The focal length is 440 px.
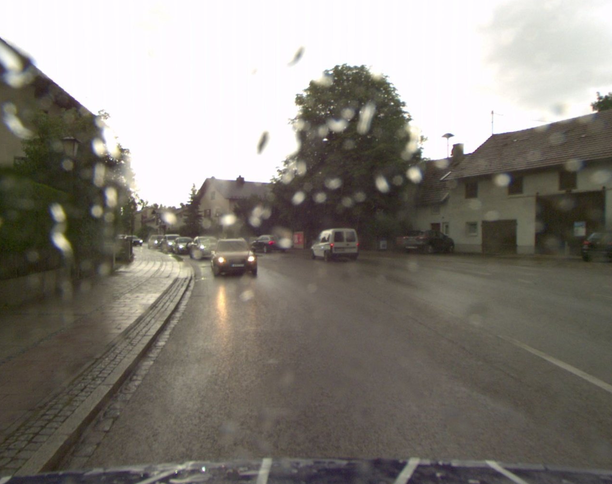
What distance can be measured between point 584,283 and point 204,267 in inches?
634

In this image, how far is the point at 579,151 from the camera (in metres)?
26.3

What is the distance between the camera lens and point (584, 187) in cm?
2569

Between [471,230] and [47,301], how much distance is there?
28360mm

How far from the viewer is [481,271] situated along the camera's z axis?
17.5 meters

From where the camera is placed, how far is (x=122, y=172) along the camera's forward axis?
14.6 m

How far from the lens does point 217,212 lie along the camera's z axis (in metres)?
68.2

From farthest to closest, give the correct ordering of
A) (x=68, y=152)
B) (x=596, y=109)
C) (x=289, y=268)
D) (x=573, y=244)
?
(x=596, y=109)
(x=573, y=244)
(x=289, y=268)
(x=68, y=152)

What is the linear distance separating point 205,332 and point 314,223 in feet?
106

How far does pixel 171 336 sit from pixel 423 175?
34764 mm

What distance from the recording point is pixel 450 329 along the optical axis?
7625mm

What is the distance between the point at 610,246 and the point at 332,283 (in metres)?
13.7

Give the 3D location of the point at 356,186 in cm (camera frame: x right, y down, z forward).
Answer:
(350, -407, 3266)

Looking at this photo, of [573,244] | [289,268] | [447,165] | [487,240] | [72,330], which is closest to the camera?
[72,330]

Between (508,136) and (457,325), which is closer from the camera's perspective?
(457,325)

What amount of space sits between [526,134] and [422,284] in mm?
24437

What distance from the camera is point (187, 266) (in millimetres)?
22694

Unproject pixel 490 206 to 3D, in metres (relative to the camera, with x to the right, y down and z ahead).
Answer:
(12.06, -2.39, 30.31)

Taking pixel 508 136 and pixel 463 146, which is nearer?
pixel 508 136

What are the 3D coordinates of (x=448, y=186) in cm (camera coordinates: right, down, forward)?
(1058, -423, 3435)

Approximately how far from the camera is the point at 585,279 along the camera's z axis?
14.2 meters

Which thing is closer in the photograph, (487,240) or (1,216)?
(1,216)

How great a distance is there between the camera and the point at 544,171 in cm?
2744
